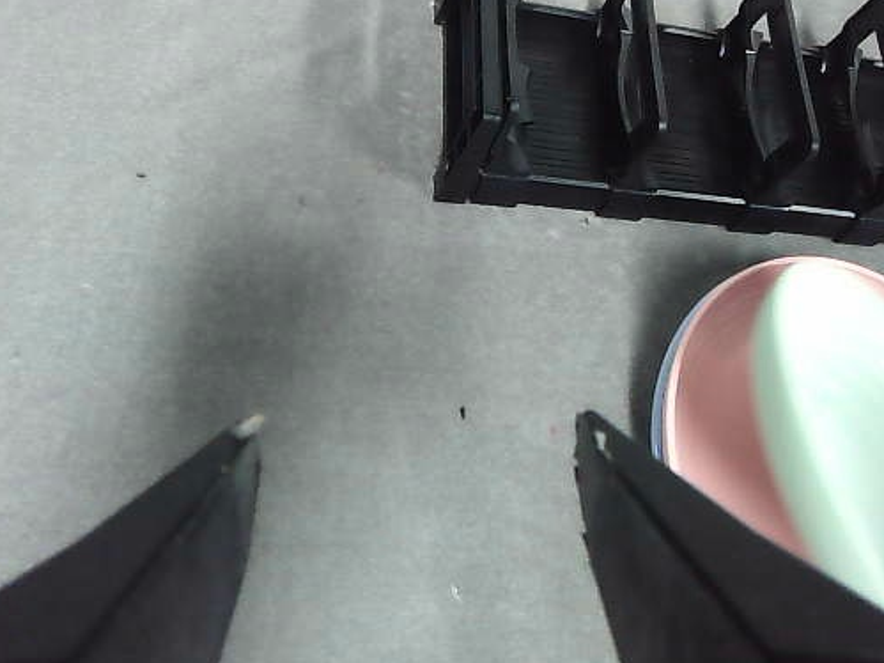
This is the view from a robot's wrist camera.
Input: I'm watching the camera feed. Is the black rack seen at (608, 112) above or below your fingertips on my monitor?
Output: above
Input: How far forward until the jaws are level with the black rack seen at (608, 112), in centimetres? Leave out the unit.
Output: 31.5
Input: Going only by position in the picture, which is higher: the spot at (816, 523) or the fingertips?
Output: the fingertips
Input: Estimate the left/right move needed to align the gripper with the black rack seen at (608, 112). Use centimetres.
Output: right: 9.8
